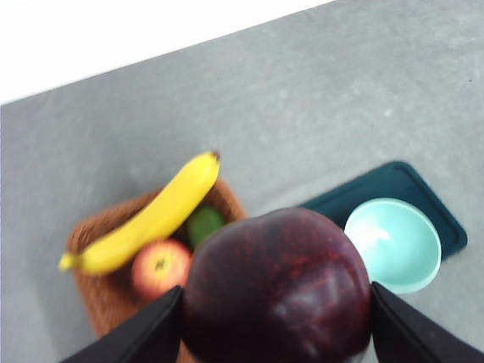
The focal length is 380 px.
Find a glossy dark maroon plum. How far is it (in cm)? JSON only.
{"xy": [278, 301], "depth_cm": 9.4}
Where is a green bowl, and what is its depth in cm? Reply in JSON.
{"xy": [394, 245], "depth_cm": 52.3}
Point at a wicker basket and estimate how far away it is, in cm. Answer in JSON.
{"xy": [97, 299], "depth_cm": 40.8}
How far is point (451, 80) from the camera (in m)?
0.697
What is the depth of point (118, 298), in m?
0.439
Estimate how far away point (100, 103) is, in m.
0.602
